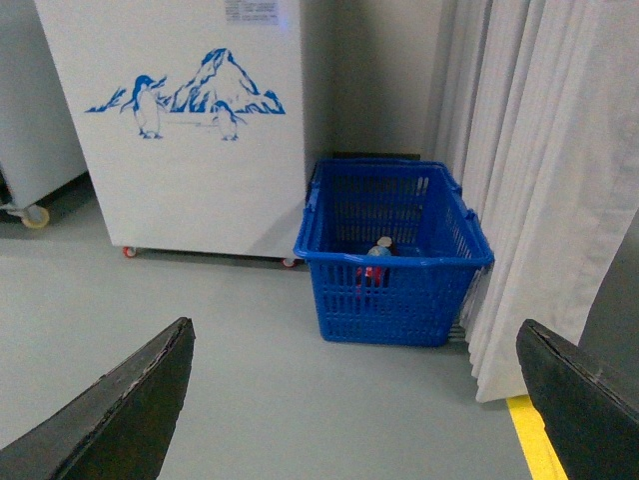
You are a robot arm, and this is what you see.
[request] How far apart are pixel 199,112 and pixel 324,265 in real space, point to point?
[reply] 40.9 cm
[request] Which is nearer to the camera, would you say: pixel 574,324 or pixel 255,115?
[reply] pixel 574,324
[request] How far does the camera sit from pixel 199,112?
[reply] 80.1 cm
[request] How far do you reckon pixel 494,363 is from pixel 336,293?
[reply] 28.8 cm
[request] Pixel 494,363 vs pixel 336,293, which is nearer the lens?
[reply] pixel 494,363
[request] I'm wondering how far pixel 293,115 is from pixel 574,324.
[reply] 59.9 cm
